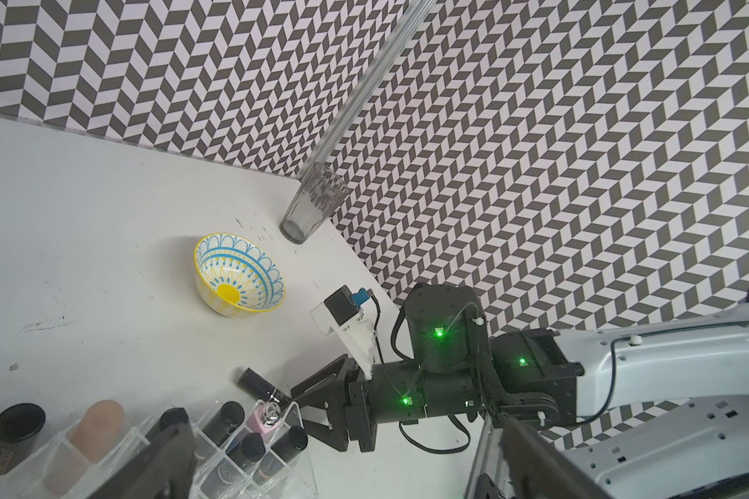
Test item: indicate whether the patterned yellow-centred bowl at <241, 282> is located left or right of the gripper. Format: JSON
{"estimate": "left"}
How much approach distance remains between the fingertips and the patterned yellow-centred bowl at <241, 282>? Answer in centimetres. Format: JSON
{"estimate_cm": 32.1}
